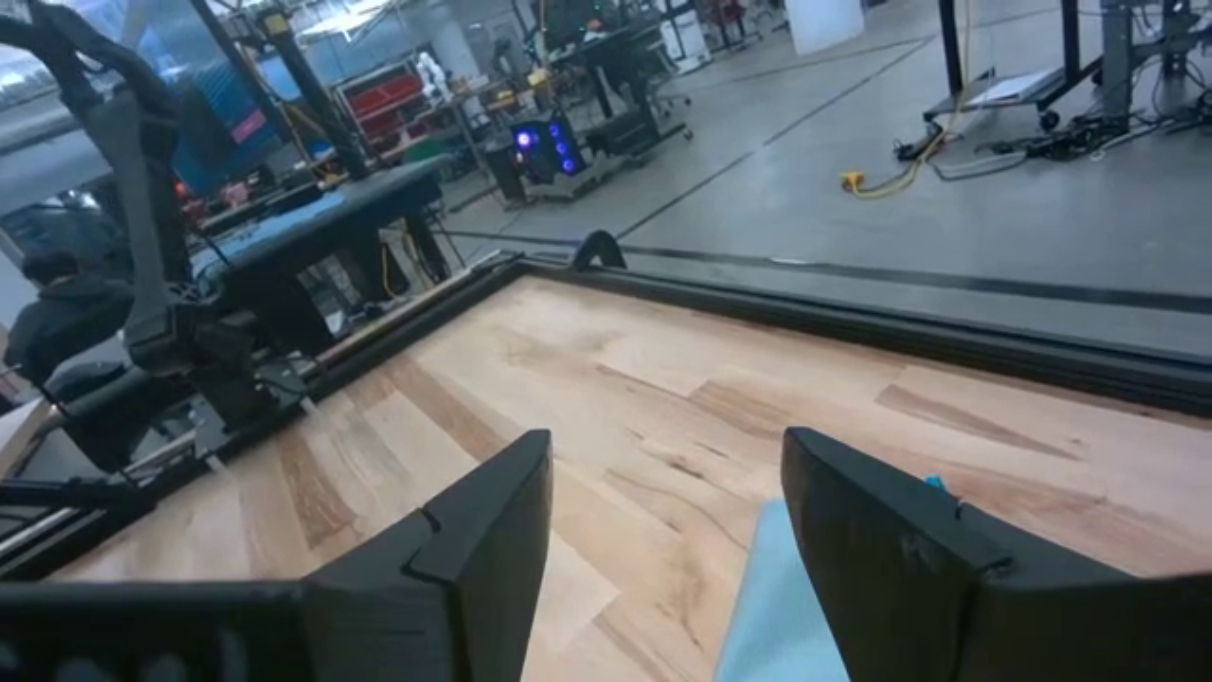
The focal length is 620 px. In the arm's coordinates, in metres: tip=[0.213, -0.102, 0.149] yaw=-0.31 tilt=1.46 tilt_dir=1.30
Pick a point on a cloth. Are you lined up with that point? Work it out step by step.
Cloth: pixel (781, 646)
Going straight down, the gripper lands: below the picture
Offset right in the picture ≈ 0.006 m
Offset up in the picture ≈ 0.071 m
Picture right, in the arm's axes = (cos(yaw), sin(yaw)) = (cos(-0.31), sin(-0.31)) = (0.952, -0.305)
Picture up, in the arm's axes = (-sin(yaw), cos(yaw)) = (0.305, 0.952)
Move = offset right × picture right + offset up × picture up = 0.006 × (0.952, -0.305) + 0.071 × (0.305, 0.952) = (0.027, 0.066) m
New position = tip + move = (0.213, -0.102) + (0.027, 0.066) = (0.240, -0.036) m
Distance to move = √(0.027² + 0.066²) = 0.071 m
Lined up (within 0.02 m)? 0.071 ≥ 0.02, so no
